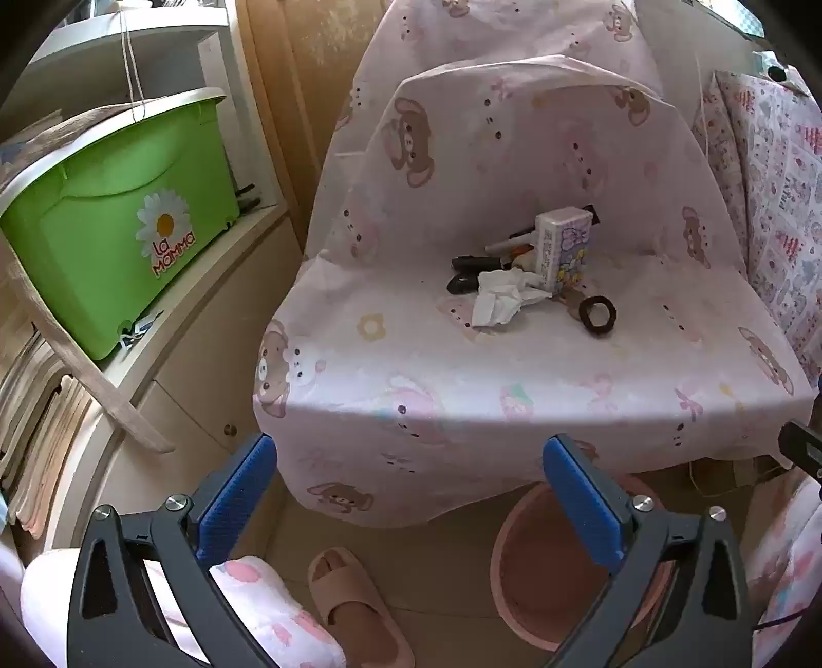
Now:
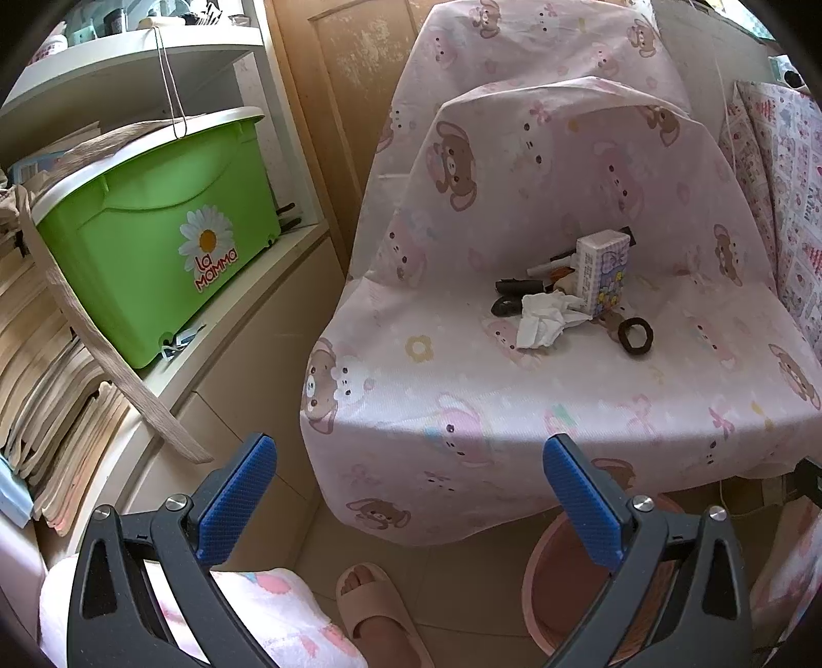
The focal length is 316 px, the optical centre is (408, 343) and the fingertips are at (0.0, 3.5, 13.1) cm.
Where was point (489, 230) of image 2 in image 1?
[446, 206]
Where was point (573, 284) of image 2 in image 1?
[531, 261]
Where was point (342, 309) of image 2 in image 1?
[295, 288]
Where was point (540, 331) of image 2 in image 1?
[496, 309]
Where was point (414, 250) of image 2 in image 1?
[368, 227]
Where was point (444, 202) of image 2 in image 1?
[399, 179]
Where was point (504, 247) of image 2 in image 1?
[461, 223]
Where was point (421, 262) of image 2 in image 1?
[375, 240]
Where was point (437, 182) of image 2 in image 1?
[394, 158]
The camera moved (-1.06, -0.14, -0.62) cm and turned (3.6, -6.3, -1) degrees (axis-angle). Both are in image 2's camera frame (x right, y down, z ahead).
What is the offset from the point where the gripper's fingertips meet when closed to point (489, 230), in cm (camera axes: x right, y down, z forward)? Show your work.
Match in image 1: (446, 206)
Lens distortion: small
With the camera's turn undone = (446, 206) rotated by (-3.6, 6.3, 1) degrees = (483, 228)
Parallax in x = 483 - 489 = -6 px, too small to triangulate
Estimated depth ≈ 30.7 cm
Right of the camera ≈ 8.5 cm
Down from the camera ≈ -11.7 cm
Offset = (right, down, depth) - fingertips = (8.5, -11.7, 30.7) - (0.0, 3.5, 13.1) = (8.5, -15.2, 17.6) cm
Between the fingers? no
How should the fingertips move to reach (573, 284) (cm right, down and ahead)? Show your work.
Match in image 1: (531, 261)
Lens distortion: too large to triangulate
Estimated depth ≈ 26.9 cm
Right of the camera ≈ 15.7 cm
Down from the camera ≈ -5.5 cm
Offset = (right, down, depth) - fingertips = (15.7, -5.5, 26.9) - (0.0, 3.5, 13.1) = (15.7, -9.0, 13.8) cm
Between the fingers? no
